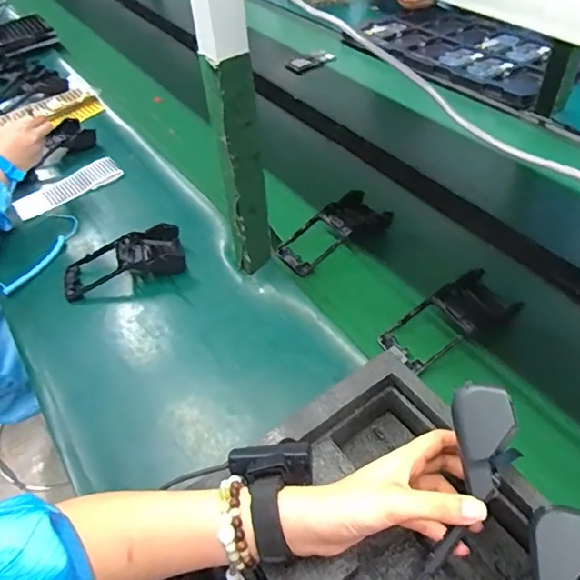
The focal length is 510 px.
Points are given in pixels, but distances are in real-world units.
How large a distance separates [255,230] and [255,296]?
93mm

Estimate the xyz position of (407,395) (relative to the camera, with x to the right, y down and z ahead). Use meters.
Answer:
(0.116, 0.104, 0.501)

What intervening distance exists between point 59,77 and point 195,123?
0.392 meters

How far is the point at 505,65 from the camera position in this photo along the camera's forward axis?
113.3 centimetres

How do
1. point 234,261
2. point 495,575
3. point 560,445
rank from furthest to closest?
point 234,261 > point 560,445 > point 495,575

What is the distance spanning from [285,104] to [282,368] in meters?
0.635

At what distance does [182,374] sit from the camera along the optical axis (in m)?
0.649

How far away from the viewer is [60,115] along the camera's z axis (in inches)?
44.08

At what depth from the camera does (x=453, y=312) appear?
2.122 ft

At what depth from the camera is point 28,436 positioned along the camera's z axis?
4.636ft

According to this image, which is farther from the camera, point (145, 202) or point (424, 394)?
point (145, 202)

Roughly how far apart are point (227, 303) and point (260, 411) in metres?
0.174

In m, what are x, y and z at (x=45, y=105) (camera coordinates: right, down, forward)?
(-0.557, -0.420, 1.152)

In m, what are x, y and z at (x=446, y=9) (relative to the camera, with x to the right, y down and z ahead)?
(0.428, -0.766, 1.384)

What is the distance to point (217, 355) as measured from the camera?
0.663m

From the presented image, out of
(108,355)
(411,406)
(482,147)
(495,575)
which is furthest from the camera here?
(482,147)

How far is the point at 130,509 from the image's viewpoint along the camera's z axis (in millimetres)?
396

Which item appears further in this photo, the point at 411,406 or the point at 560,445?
the point at 560,445

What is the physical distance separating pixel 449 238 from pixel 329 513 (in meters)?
0.599

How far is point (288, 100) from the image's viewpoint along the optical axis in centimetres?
106.5

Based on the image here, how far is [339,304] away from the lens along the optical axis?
0.733 m

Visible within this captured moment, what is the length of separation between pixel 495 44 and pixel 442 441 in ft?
3.752

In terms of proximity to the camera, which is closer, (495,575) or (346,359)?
(495,575)
